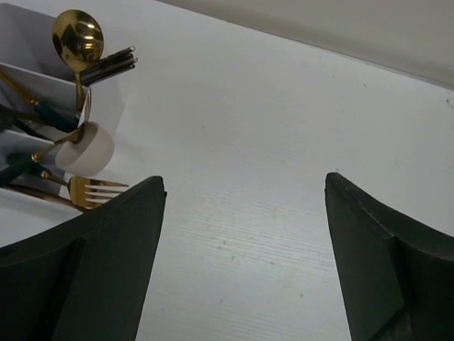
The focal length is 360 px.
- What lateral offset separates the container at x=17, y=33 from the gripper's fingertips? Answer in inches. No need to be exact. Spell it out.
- Left nine inches.
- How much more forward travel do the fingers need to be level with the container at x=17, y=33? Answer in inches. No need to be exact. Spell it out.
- Eight inches.
